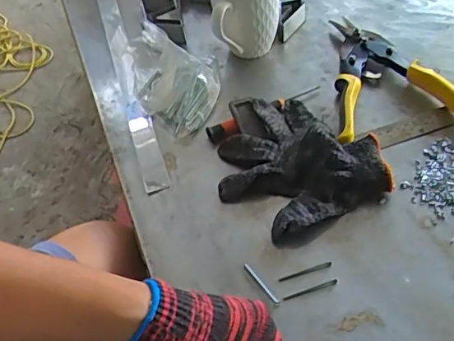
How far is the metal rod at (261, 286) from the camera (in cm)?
45.4
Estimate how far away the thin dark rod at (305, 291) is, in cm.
44.9
